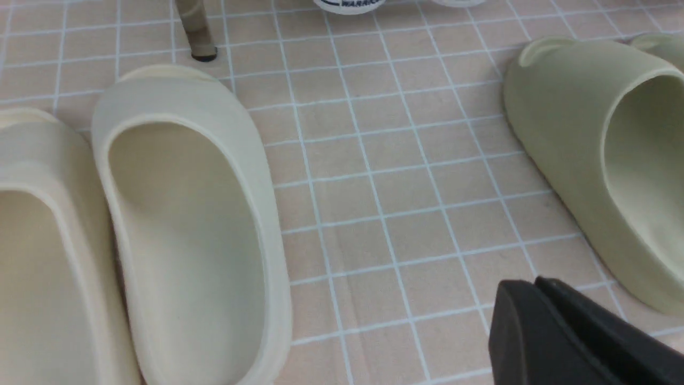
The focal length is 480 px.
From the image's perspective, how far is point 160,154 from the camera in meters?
0.34

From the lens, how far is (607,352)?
0.09 metres

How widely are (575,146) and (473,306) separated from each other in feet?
0.46

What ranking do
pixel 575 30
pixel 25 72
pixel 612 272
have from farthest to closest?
pixel 575 30 → pixel 25 72 → pixel 612 272

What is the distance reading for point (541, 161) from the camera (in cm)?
38.4

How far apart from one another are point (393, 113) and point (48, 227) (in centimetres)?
27.2

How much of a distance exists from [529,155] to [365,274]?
176mm

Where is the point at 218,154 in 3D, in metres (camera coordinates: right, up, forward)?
(-0.084, 0.029, 0.323)

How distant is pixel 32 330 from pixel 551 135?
0.38 meters

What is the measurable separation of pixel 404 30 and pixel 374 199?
0.653 ft

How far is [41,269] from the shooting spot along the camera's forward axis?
1.002ft

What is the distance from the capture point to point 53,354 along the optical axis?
28.1 centimetres

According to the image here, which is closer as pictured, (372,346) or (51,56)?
(372,346)

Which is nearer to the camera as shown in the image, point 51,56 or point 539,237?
point 539,237

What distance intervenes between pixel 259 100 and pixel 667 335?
1.151 ft

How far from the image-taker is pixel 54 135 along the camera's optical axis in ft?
1.07

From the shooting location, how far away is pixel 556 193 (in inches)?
15.04

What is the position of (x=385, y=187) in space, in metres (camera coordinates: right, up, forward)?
(0.032, 0.008, 0.375)

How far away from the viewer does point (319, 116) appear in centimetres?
40.9

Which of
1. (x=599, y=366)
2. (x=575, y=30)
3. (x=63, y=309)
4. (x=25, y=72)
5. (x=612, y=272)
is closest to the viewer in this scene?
(x=599, y=366)

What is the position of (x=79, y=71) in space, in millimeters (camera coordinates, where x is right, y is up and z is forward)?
(-230, 111, 422)

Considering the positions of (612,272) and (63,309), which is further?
(612,272)

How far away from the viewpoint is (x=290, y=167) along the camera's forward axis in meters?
0.38
